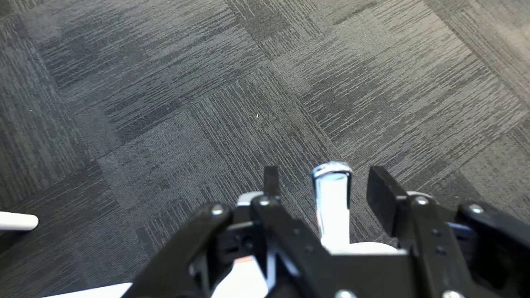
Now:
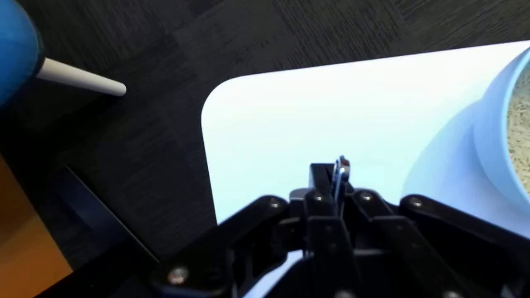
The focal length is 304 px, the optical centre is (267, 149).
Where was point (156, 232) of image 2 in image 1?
out of view
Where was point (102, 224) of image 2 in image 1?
out of view
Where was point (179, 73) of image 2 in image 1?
[100, 202]
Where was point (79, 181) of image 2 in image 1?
out of view
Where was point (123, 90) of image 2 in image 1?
[34, 223]
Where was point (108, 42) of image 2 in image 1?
[27, 171]
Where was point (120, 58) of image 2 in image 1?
[37, 189]
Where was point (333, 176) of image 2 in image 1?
on the gripper
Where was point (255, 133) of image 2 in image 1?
out of view
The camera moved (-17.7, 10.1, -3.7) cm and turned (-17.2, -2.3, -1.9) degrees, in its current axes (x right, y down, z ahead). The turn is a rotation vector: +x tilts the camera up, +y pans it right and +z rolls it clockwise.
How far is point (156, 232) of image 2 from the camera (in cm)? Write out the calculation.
In image 1: out of view, so can't triangulate
Depth ≈ 93.6 cm
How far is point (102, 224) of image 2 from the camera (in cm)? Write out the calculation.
In image 1: out of view, so can't triangulate
Depth ≈ 87.7 cm
